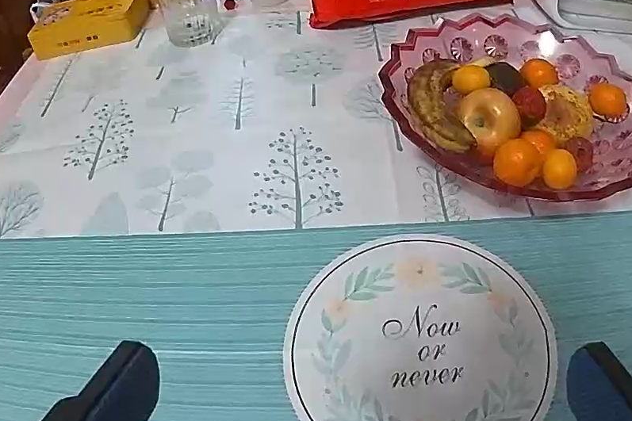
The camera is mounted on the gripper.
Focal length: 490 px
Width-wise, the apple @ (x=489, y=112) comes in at 4.6cm.
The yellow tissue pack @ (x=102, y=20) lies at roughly 59.7cm from the camera.
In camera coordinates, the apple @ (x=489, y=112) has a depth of 40.4cm.
